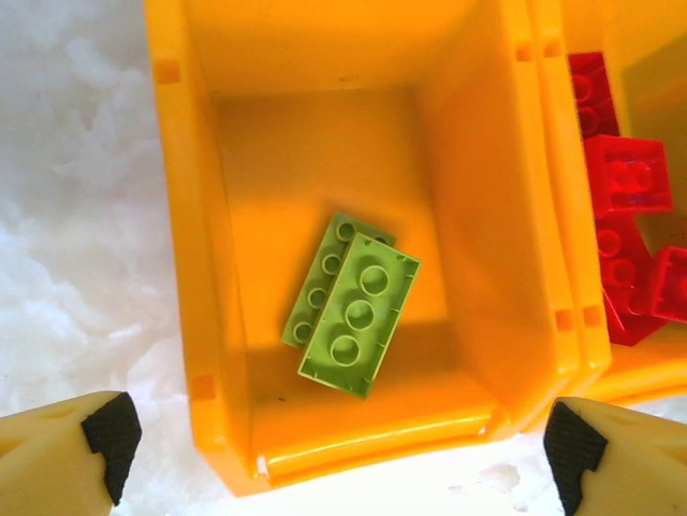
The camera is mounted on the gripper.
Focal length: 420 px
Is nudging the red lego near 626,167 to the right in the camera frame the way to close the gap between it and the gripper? No
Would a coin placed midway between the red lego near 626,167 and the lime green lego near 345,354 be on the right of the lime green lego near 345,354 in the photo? Yes
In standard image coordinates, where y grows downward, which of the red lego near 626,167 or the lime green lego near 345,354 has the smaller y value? The red lego
